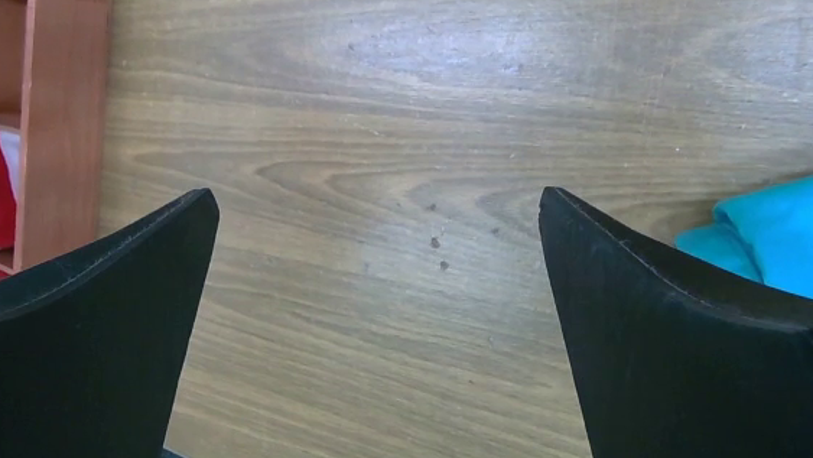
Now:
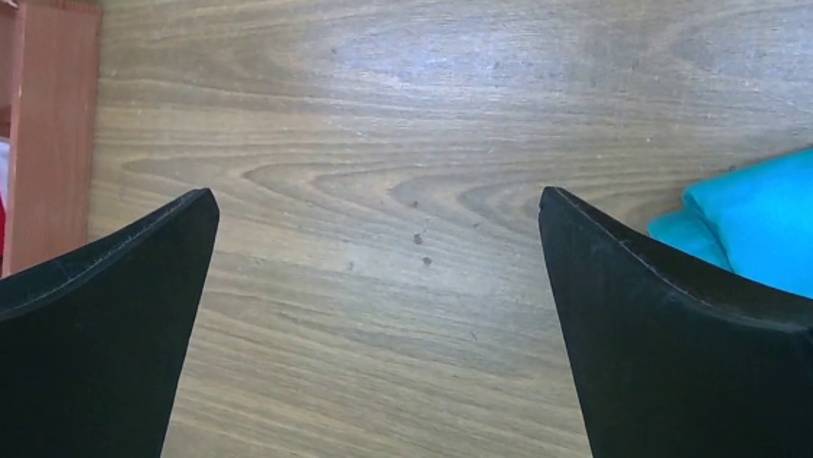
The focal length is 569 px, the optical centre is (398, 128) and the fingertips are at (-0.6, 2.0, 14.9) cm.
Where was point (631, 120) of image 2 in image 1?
[661, 129]
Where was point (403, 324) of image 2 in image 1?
[419, 327]
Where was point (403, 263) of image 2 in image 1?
[419, 267]
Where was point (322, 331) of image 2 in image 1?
[336, 332]
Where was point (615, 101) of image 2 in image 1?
[644, 109]
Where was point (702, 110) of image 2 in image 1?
[736, 120]
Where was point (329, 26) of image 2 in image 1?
[347, 22]
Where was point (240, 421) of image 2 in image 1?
[251, 417]
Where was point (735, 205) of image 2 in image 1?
[770, 222]
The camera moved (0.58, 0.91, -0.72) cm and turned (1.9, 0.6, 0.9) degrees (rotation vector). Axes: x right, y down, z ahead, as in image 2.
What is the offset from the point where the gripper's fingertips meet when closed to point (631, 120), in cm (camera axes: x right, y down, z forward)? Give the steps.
In image 1: (661, 129)
Lens distortion: small
Without the rotation = (661, 129) rotated by (-1.9, -0.6, -0.9) degrees = (654, 144)
Shift in y = 144 - 120 = 24 px
Pixels from centre = 144 - 128 = 16 px
Depth = (focal length * move down - pixels from centre * move ahead) / shift = (569 * 0.91 - 16 * (-0.72)) / 24 = (517.79 - (-11.52)) / 24 = 529.31 / 24 = 22.1 cm
Right of the camera = (x - centre x) * depth / focal length = (631 - 398) * 22.1 / 569 = 9.0 cm
Down from the camera = (y - centre y) * depth / focal length = (120 - 128) * 22.1 / 569 = -0.3 cm
From the fingertips = (right, down, depth) - fingertips = (9.0, -0.3, 22.1) - (-0.6, 2.0, 14.9) = (9.6, -2.3, 7.2) cm
Is that point where the fingertips would close? no
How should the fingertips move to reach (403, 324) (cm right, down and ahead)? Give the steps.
In image 1: (419, 327)
Lens distortion: small
Without the rotation = (419, 327) rotated by (-1.9, -0.6, -0.9) degrees = (417, 348)
Shift in y = 348 - 324 = 24 px
Pixels from centre = 348 - 128 = 220 px
Depth = (focal length * move down - pixels from centre * move ahead) / shift = (569 * 0.91 - 220 * (-0.72)) / 24 = (517.79 - (-158.4)) / 24 = 676.19 / 24 = 28.2 cm
Right of the camera = (x - centre x) * depth / focal length = (403 - 398) * 28.2 / 569 = 0.2 cm
Down from the camera = (y - centre y) * depth / focal length = (324 - 128) * 28.2 / 569 = 9.7 cm
From the fingertips = (right, down, depth) - fingertips = (0.2, 9.7, 28.2) - (-0.6, 2.0, 14.9) = (0.8, 7.7, 13.3) cm
Is that point where the fingertips would close? no
